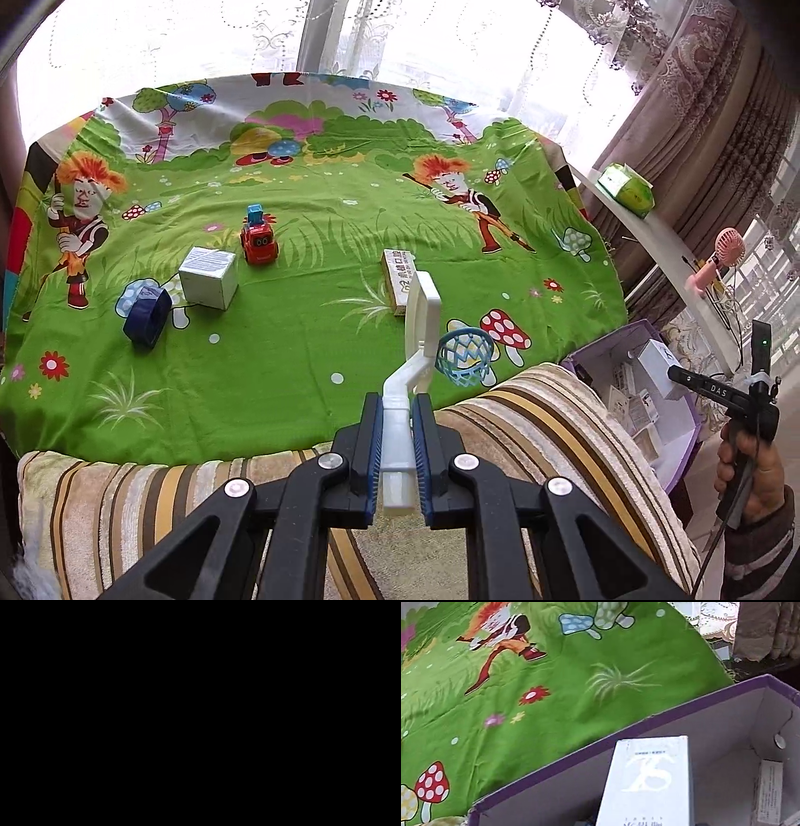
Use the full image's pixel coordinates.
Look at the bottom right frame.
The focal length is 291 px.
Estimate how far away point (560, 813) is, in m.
0.272
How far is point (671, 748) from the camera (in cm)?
14.6
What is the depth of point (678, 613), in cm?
27.8
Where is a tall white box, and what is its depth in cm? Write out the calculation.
Pixel: (645, 808)
Edge pixels: (597, 819), (693, 820)
Size in the image = sqrt((693 - 597)^2 + (820 - 819)^2) = 96 px
Actual size ≈ 4.1 cm
Distance from the camera = focal length * actual size / size in the image = 291 * 4.1 / 96 = 12.4 cm
